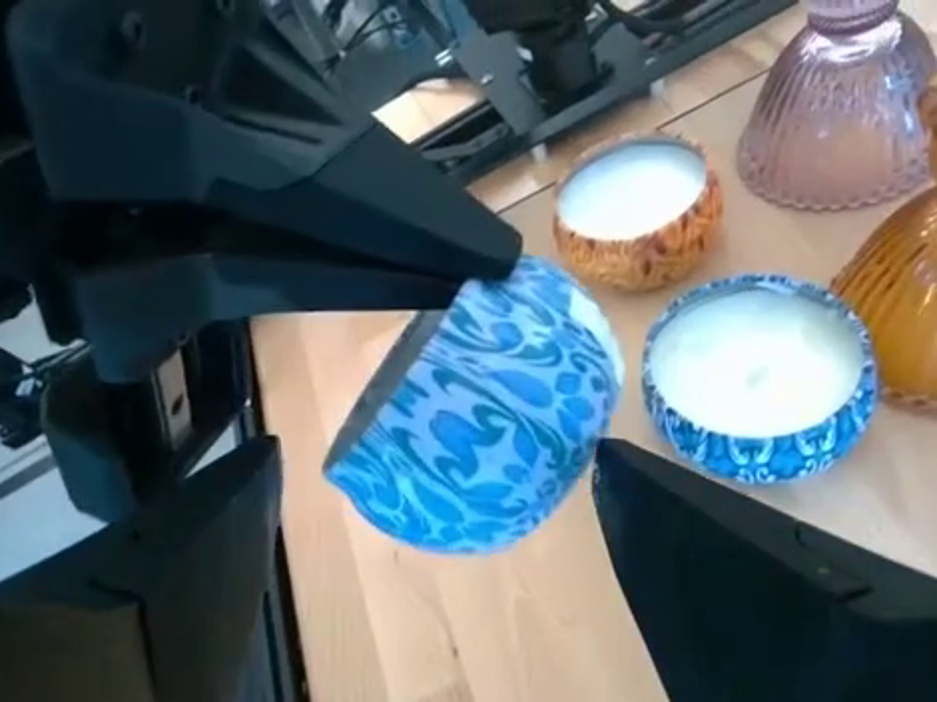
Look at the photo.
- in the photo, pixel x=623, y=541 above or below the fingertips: Below.
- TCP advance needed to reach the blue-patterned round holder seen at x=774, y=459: 58 mm.
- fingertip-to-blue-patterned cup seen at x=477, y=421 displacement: Right by 4 mm, up by 11 mm, back by 6 mm.
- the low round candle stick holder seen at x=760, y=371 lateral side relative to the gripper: Right.
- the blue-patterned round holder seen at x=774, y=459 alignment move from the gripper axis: Right by 96 mm, down by 32 mm.
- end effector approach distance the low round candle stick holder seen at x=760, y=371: 81 mm.
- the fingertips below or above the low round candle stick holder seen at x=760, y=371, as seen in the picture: Below.
